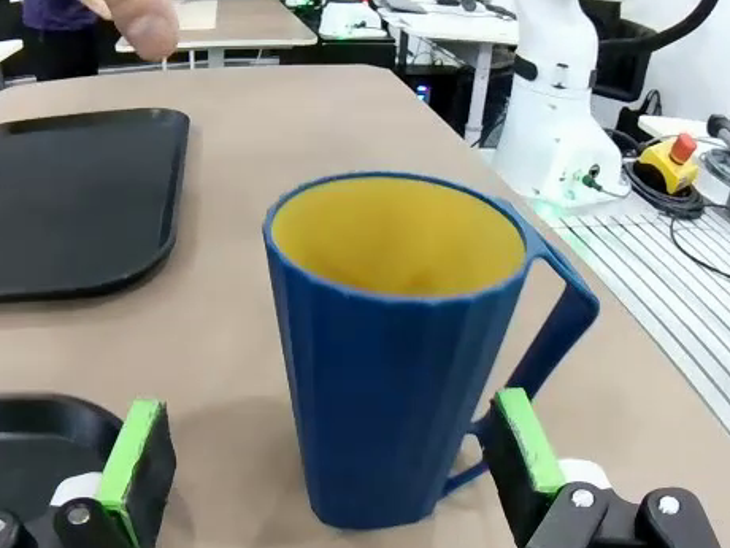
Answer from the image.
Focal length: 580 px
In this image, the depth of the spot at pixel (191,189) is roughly 45 cm.
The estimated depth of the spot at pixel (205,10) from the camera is 205 cm.
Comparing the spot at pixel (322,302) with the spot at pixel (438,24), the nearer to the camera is the spot at pixel (322,302).
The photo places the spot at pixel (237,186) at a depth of 46 cm.
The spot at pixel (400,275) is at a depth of 21 cm.
